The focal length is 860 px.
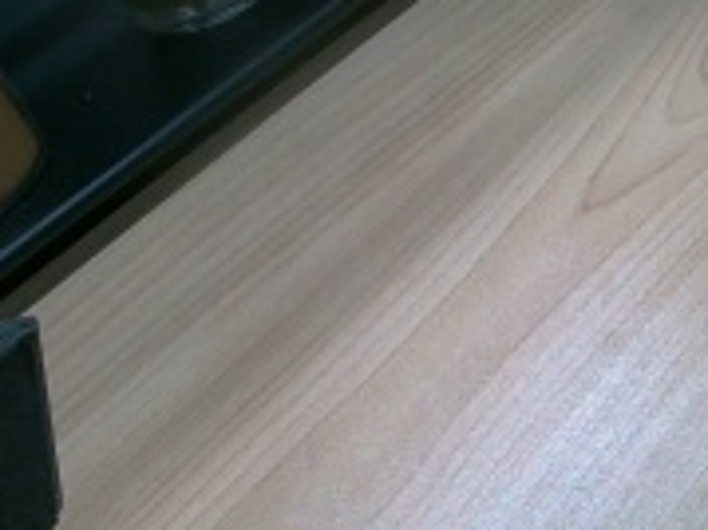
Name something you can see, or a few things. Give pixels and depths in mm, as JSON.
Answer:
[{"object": "table", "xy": [563, 421], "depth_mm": 129}]

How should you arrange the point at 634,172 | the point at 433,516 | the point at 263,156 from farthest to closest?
the point at 263,156 → the point at 634,172 → the point at 433,516

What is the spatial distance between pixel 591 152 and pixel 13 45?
0.18m

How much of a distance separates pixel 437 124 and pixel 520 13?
0.148 feet

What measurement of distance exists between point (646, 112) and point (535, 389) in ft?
0.24

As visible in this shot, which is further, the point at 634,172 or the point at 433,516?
the point at 634,172

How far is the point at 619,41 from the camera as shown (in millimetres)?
196

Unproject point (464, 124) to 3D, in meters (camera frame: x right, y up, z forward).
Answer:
(0.025, 0.031, 0.190)

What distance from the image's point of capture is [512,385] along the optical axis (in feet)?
0.45

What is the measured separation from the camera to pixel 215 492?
0.14m

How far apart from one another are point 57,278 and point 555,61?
0.12 metres

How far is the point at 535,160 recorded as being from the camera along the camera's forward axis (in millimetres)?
175

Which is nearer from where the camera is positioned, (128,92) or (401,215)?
(401,215)

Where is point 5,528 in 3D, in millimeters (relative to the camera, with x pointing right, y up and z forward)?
(-33, -25, 82)

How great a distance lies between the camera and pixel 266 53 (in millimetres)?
214

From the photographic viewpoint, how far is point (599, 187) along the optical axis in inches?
6.47

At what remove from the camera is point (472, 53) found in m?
0.21

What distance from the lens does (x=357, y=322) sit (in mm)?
156
